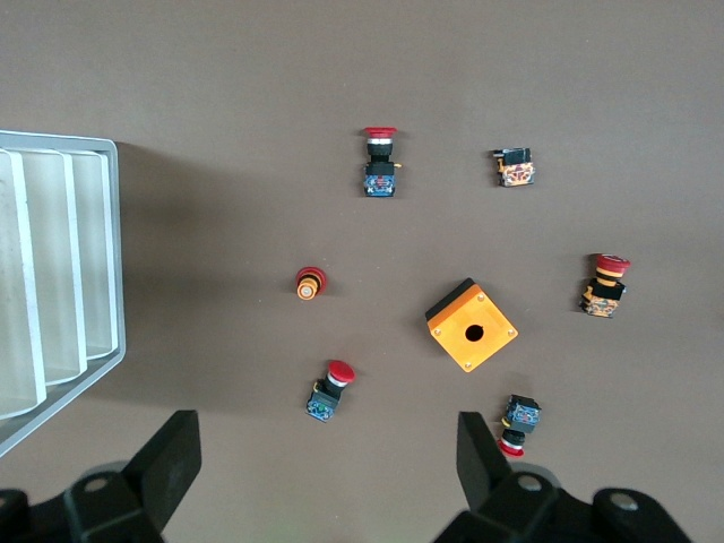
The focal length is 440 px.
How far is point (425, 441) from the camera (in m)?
0.63
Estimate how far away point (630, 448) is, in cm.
62.5
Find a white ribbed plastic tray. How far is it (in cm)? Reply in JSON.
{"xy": [61, 293], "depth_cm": 47.5}
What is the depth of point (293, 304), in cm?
57.5
